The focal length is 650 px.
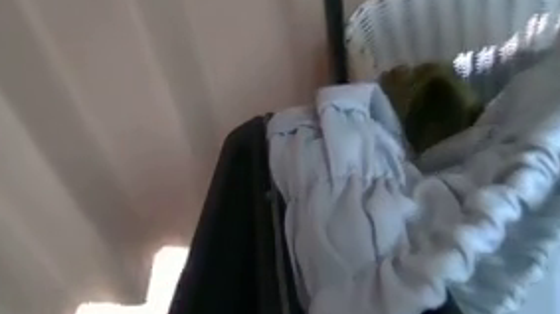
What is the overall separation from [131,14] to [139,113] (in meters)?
0.154

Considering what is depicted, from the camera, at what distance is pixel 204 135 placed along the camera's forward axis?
0.983m

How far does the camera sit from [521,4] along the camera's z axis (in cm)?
91.1

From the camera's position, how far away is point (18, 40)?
2.350ft

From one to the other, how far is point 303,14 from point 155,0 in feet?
0.855

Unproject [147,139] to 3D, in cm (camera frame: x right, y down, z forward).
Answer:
(-19.2, -2.7, 91.8)

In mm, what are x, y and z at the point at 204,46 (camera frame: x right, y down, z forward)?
(-106, -156, 898)

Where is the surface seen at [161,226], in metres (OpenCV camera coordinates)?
(-0.198, 0.114, 1.060)

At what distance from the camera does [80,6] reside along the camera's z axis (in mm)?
738

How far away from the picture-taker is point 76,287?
1.019 metres

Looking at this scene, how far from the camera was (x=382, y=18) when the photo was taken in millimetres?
910

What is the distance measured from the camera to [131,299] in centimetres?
108.6

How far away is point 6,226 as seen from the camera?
86.5 cm

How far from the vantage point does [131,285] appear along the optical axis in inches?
42.05
